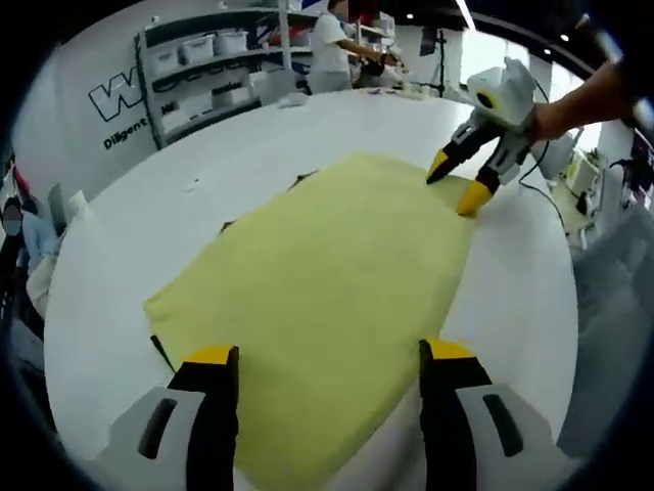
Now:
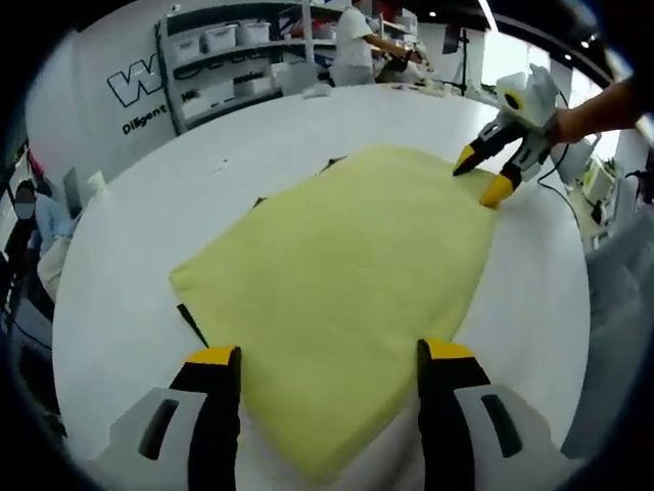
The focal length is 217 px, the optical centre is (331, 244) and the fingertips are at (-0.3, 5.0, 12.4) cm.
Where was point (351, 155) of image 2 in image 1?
[323, 168]
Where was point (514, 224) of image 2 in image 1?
[493, 230]
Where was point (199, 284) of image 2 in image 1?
[175, 313]
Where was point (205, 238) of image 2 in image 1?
[178, 265]
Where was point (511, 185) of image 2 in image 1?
[488, 191]
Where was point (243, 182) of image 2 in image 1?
[220, 200]
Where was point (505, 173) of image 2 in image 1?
[481, 179]
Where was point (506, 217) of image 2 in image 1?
[484, 223]
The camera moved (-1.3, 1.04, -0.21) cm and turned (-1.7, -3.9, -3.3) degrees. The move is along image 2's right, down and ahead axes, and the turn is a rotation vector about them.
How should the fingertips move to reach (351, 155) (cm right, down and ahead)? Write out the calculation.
Match in image 1: (323, 168)
Lens distortion: small
Without the rotation = (323, 168) rotated by (1.7, 3.9, 3.3) degrees = (342, 161)
Shift in x = 342 - 351 = -9 px, too small to triangulate
Depth by eye ≈ 30.1 cm
Right of the camera ≈ 2.9 cm
Down from the camera ≈ -13.1 cm
From the fingertips = (right, down, depth) - fingertips = (2.9, -13.1, 30.1) - (-0.3, 5.0, 12.4) = (3.2, -18.1, 17.7) cm
If I closed now, would that point be between the fingertips? no
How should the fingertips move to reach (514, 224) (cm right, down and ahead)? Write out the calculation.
Match in image 1: (493, 230)
Lens distortion: too large to triangulate
Depth by eye ≈ 19.0 cm
Right of the camera ≈ 22.0 cm
Down from the camera ≈ -2.4 cm
From the fingertips = (right, down, depth) - fingertips = (22.0, -2.4, 19.0) - (-0.3, 5.0, 12.4) = (22.3, -7.4, 6.6) cm
If I closed now, would that point be between the fingertips? no
